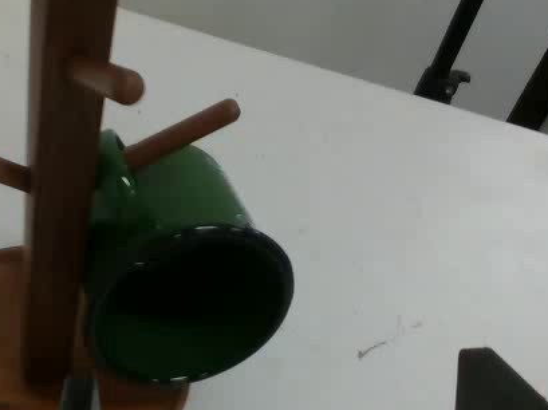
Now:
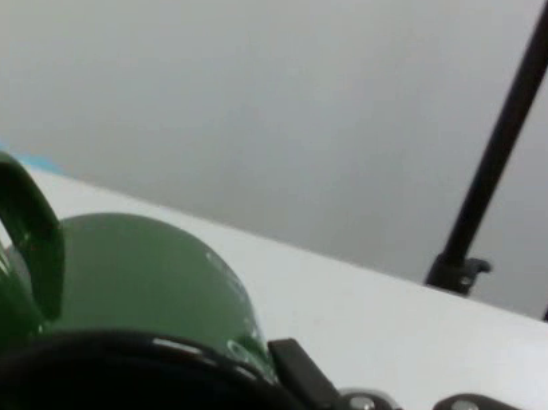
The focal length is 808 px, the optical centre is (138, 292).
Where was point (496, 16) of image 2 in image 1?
out of view
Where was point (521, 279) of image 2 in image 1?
[493, 85]
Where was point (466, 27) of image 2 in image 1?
out of view
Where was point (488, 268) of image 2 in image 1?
[467, 78]
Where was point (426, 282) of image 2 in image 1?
[416, 92]
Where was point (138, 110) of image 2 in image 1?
out of view
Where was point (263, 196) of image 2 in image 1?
[268, 10]
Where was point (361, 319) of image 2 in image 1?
[372, 127]
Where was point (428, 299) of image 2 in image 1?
[423, 109]
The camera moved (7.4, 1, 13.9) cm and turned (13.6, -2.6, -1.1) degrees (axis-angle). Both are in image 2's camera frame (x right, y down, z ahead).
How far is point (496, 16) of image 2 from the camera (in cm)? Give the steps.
Match in image 1: out of view, so can't triangulate
Depth ≈ 78.2 cm
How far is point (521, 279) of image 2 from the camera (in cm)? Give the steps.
Match in image 1: (493, 85)
Lens distortion: small
Corrected for the turn = (493, 85) rotated by (-13.6, 2.6, 1.1) degrees = (528, 286)
Parallax in x = 528 − 521 = 7 px, too small to triangulate
Depth ≈ 91.6 cm
